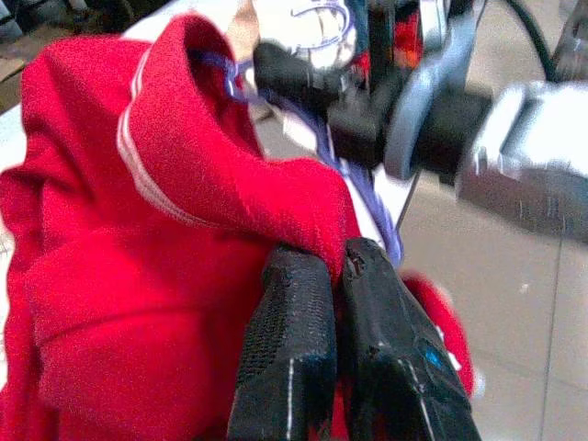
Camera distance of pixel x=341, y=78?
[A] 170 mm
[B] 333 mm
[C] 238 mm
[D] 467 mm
A
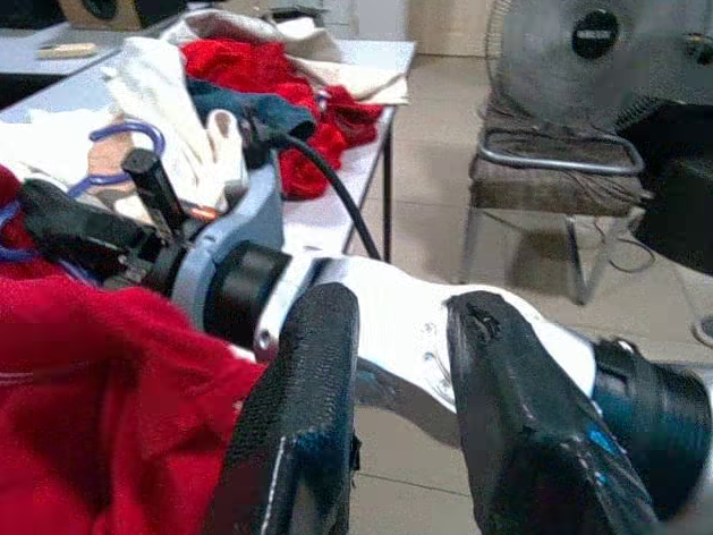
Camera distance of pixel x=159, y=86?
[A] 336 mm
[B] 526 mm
B
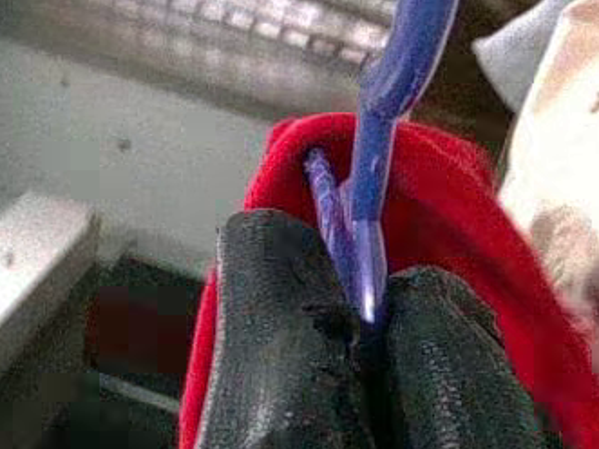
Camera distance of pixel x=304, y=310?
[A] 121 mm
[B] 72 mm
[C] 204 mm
B
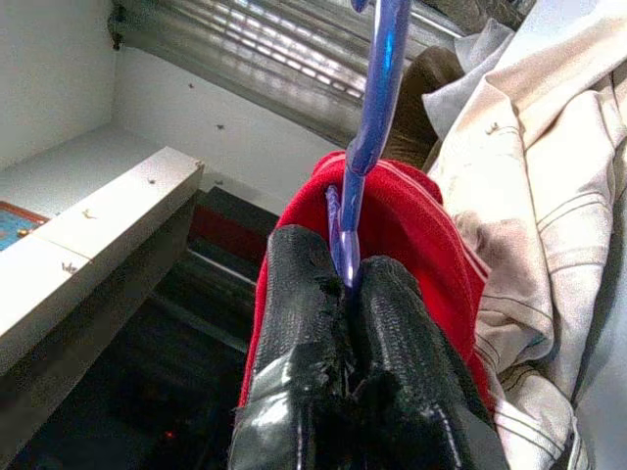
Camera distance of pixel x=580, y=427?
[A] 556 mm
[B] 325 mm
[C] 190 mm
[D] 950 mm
C
